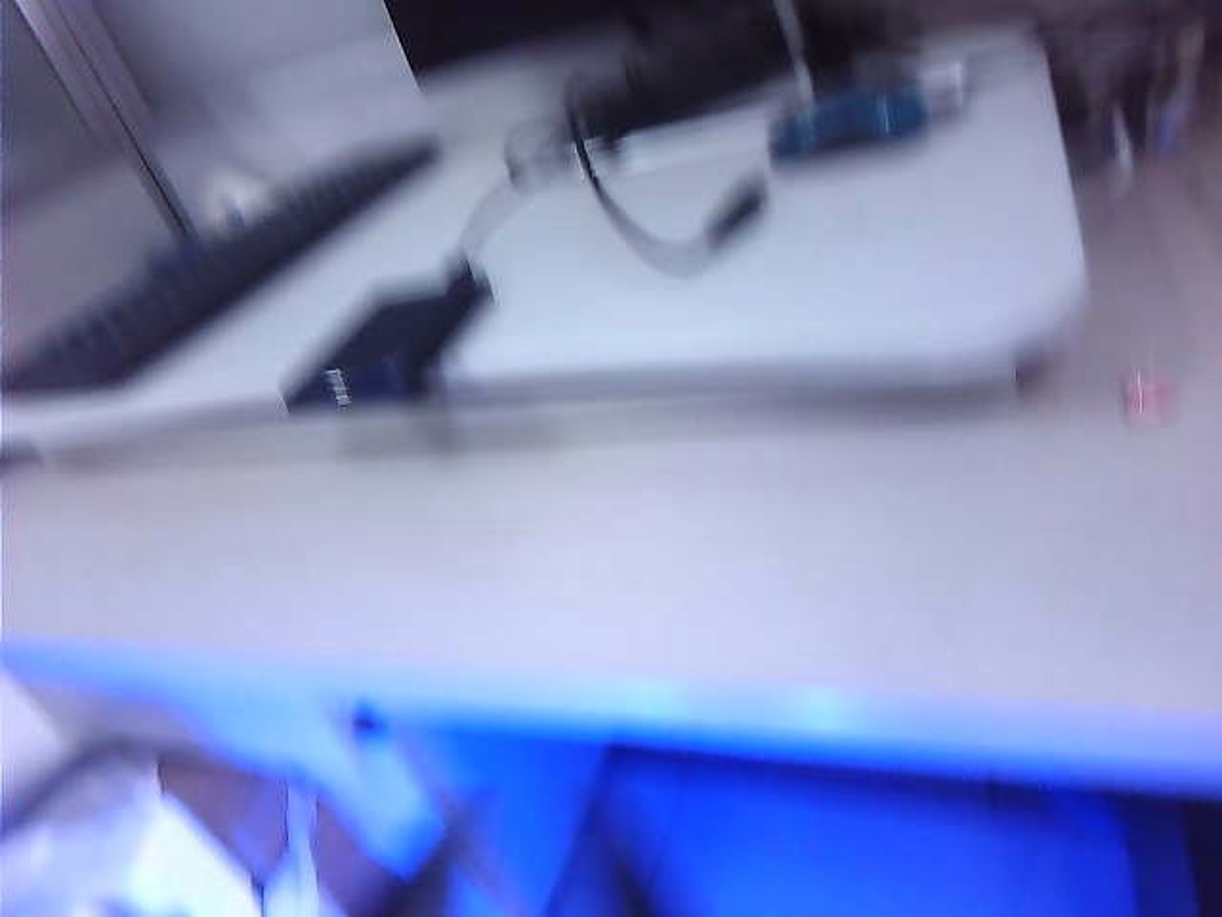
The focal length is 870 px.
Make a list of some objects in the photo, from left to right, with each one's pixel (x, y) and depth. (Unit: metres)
black keyboard: [197, 283]; 0.656 m
black cable: [692, 255]; 0.479 m
teal object: [852, 117]; 0.505 m

